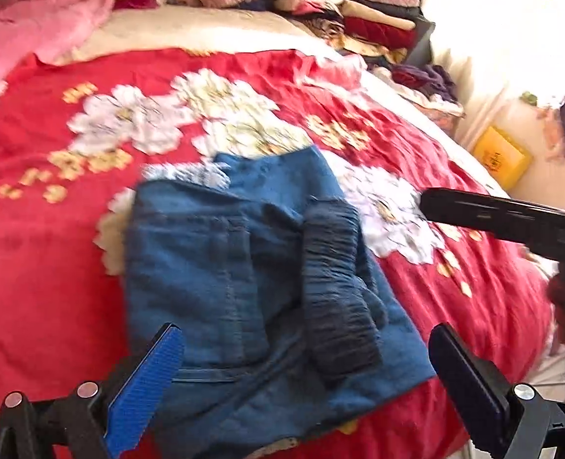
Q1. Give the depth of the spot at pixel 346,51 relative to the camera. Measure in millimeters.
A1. Approximately 1524 millimeters

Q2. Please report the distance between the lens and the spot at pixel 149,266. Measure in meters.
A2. Approximately 0.158 meters

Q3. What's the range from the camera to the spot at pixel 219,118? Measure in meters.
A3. Approximately 0.347 meters

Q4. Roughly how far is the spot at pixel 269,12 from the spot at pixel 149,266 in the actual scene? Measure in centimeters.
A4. Approximately 177.6 centimeters

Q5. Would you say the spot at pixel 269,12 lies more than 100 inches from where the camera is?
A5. No

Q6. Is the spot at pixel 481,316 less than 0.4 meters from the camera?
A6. Yes

